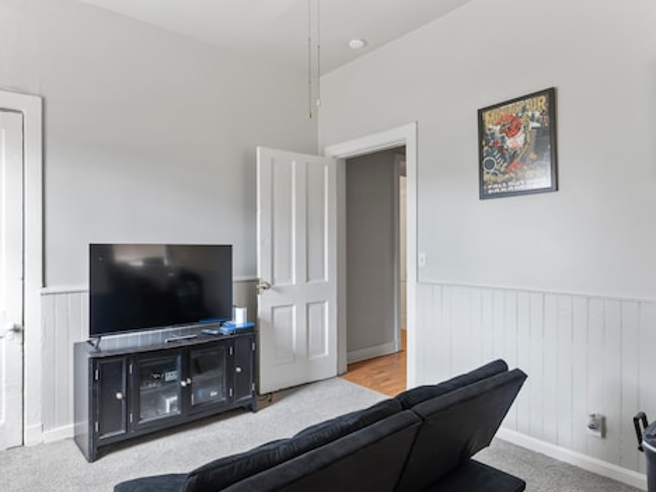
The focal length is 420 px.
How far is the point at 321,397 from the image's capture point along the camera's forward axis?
11.9 ft

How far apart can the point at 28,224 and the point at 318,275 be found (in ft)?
7.88

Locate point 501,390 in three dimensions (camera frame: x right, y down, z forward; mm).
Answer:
(637, 538, 1597)

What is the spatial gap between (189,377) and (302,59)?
3011 millimetres

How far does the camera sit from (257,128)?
3.89 metres

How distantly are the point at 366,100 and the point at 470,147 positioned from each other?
120 cm

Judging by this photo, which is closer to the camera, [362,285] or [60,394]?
[60,394]

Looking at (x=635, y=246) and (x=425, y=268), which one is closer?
(x=635, y=246)

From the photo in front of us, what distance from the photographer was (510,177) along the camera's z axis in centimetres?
289

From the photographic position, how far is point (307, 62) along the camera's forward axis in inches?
159

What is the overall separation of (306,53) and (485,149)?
1895 millimetres

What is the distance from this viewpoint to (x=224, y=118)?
3.65 m

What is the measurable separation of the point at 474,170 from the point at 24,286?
3.21 meters

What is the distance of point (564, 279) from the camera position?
2.67 metres

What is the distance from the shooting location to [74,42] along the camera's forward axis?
286 centimetres

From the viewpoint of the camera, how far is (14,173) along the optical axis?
2584mm

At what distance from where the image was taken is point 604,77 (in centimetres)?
251

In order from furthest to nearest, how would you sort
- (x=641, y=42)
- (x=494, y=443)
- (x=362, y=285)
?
(x=362, y=285)
(x=494, y=443)
(x=641, y=42)

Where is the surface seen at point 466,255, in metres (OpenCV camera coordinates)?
(1.01, 0.07, 3.16)

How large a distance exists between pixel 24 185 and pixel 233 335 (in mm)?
1763

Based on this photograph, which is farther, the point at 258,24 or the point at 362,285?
the point at 362,285

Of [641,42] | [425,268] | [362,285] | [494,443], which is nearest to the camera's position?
[641,42]

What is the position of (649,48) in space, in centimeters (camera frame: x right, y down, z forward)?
(170, -105, 236)
